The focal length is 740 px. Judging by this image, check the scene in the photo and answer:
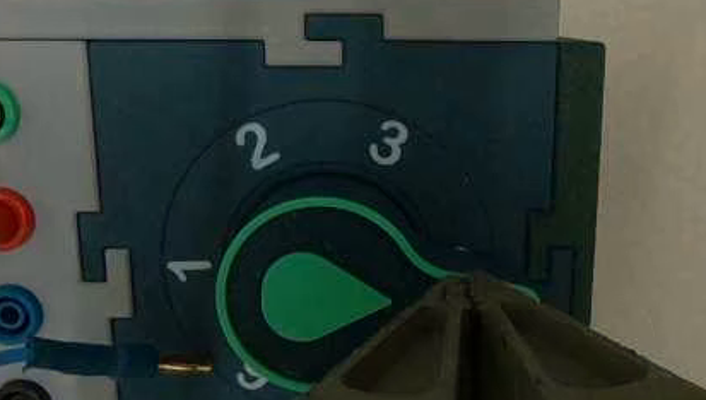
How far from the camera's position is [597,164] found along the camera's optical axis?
6.17 inches

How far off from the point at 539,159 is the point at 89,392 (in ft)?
0.377

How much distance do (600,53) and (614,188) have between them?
0.106m

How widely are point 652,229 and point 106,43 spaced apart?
18.5 cm

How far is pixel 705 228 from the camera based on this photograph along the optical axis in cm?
24.8

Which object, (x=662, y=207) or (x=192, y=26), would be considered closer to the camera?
(x=192, y=26)

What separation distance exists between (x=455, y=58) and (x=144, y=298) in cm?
8.6

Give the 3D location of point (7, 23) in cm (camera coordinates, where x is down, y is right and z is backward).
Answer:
(-3.6, -7.0, -15.7)

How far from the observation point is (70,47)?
157 mm

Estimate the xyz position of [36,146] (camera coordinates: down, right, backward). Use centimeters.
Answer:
(-1.2, -6.6, -16.3)

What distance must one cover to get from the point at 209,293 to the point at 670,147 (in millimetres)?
161

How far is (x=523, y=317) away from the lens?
0.111 m

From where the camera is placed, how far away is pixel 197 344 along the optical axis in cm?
17.2

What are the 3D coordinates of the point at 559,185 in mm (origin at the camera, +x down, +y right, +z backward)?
(-3, 45, -158)

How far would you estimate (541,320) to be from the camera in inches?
4.28

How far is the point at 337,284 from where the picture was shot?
0.151 m

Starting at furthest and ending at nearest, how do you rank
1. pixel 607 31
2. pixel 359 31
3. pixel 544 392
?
pixel 607 31, pixel 359 31, pixel 544 392

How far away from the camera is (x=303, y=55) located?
0.154 m

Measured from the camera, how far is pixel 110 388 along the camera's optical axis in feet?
0.578

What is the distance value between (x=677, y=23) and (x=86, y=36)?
0.179 m

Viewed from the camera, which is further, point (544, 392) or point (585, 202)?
point (585, 202)

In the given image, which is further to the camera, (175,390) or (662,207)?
(662,207)

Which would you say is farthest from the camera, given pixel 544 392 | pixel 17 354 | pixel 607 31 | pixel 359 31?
pixel 607 31
